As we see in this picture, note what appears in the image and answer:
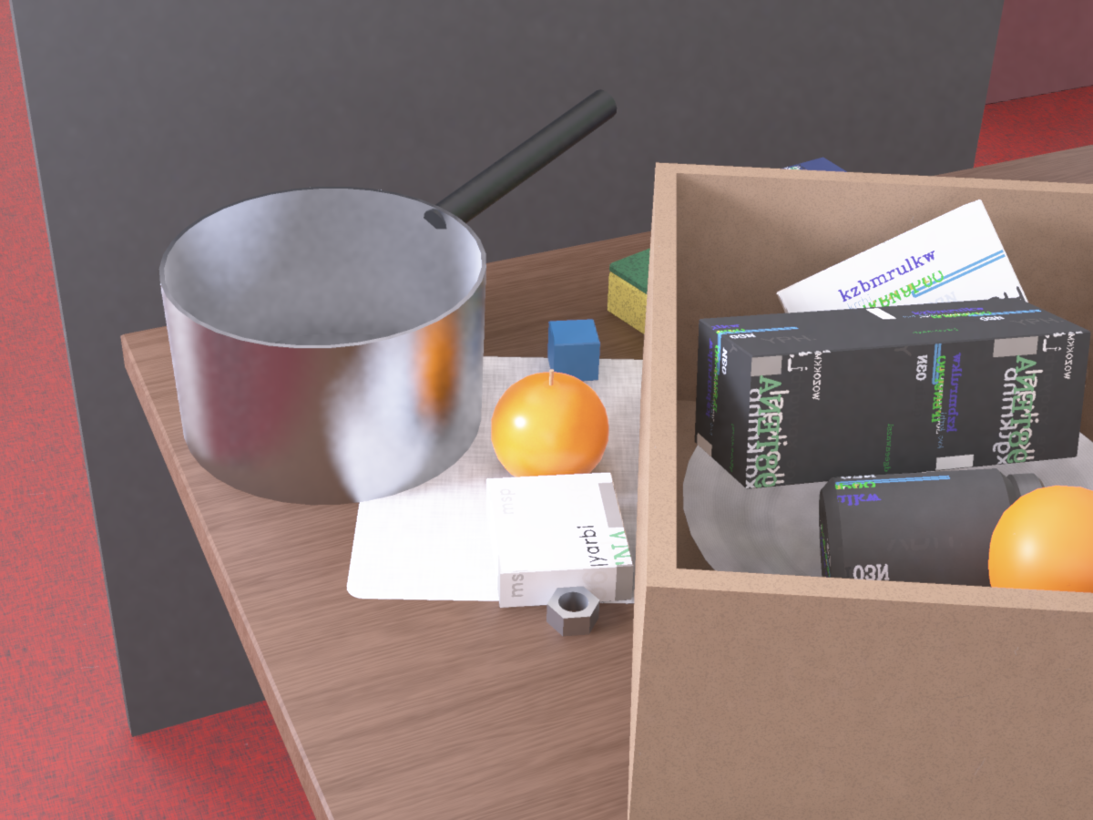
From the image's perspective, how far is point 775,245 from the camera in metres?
1.05

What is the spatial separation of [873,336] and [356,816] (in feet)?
1.16

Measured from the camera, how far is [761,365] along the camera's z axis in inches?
32.88

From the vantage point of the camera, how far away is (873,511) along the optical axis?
82.2 cm

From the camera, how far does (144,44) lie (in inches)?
52.84

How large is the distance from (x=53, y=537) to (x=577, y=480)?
1.15m

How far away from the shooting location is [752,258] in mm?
1061

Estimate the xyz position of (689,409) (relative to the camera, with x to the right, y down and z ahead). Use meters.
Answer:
(0.095, 0.000, 1.116)

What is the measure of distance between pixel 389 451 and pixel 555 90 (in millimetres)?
601

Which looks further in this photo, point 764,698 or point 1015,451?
point 1015,451

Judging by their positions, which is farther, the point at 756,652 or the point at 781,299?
the point at 781,299

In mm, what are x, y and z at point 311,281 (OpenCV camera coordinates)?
(-161, -88, 1157)

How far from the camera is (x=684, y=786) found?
0.78 metres

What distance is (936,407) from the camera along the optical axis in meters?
0.87

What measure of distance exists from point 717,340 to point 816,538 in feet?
0.48

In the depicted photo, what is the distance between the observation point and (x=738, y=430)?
85.8cm

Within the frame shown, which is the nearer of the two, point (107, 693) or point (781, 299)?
point (781, 299)

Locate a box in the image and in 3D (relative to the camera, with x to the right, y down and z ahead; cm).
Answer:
(557, 538), at (0.7, 7.3, 96.5)
